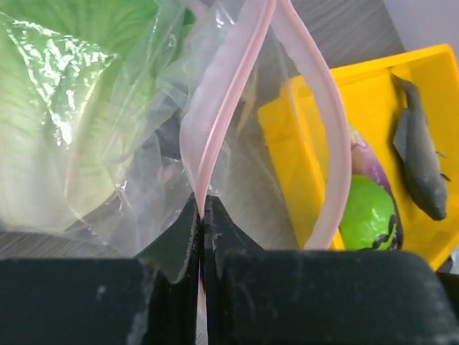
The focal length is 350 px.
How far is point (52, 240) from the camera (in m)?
0.24
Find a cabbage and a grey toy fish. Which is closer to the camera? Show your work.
Cabbage: at (48, 19), depth ≈ 25.4 cm
Grey toy fish: at (425, 179), depth ≈ 45.5 cm
Comparison: 25.4 < 45.5
Closer to the camera: cabbage
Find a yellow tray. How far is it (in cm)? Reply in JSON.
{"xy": [373, 103], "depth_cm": 47.2}
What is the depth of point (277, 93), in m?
0.37
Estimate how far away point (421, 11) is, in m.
0.55
